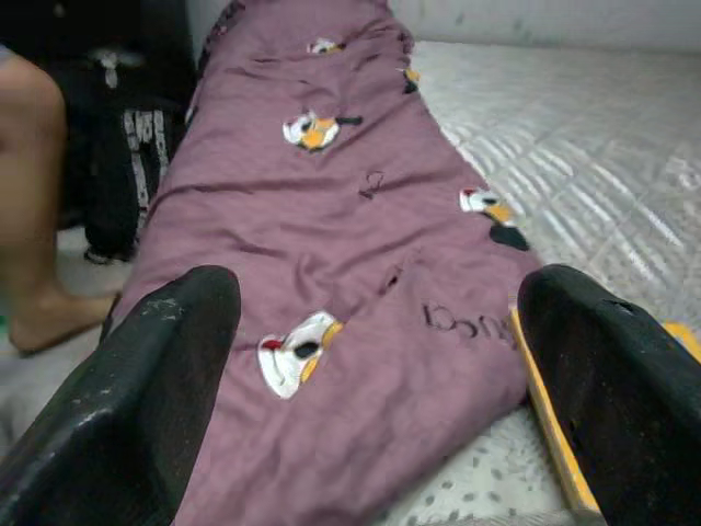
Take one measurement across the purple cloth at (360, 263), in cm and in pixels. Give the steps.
Actual span ≈ 42.9 cm
Endpoints: (136, 263), (537, 263)
Span in pixels = 537 - 136 = 401 px
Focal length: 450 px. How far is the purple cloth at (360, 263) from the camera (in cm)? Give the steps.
Distance = focal length · actual span / span in pixels = 450 · 42.9 / 401 = 48.1 cm
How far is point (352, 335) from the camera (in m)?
0.318
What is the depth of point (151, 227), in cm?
52.3
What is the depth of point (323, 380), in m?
0.291
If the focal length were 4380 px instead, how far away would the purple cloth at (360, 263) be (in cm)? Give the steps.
Distance = focal length · actual span / span in pixels = 4380 · 42.9 / 401 = 468.6 cm
